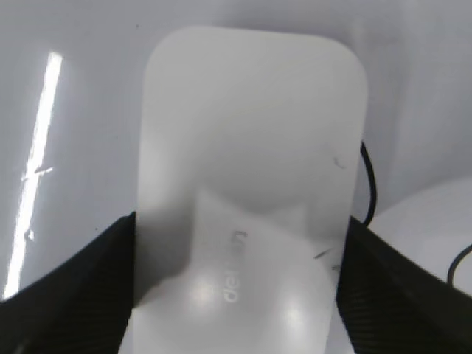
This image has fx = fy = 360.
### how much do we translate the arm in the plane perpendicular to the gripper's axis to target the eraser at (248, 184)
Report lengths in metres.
right: 0.004m / up: 0.027m

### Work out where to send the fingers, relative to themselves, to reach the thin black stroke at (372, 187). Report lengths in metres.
right: 0.049m / up: 0.013m / forward: 0.011m

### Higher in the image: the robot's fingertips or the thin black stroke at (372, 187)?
the thin black stroke at (372, 187)

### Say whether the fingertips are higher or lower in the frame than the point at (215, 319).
higher

